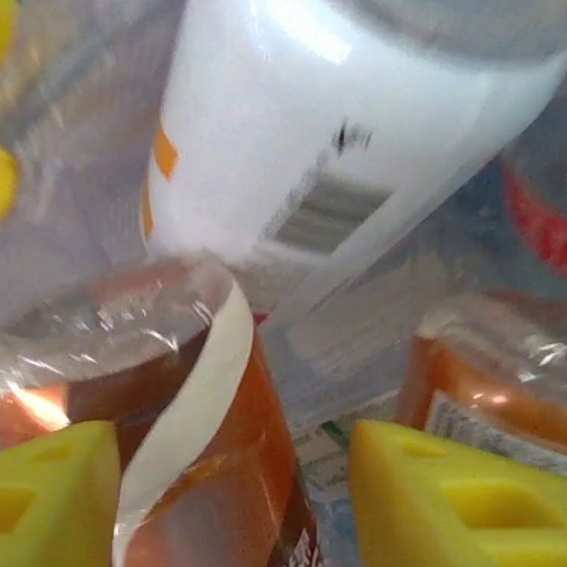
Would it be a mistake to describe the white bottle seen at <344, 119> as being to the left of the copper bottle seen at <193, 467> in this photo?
Yes.
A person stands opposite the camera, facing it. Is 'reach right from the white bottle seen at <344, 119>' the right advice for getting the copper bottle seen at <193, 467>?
Yes.
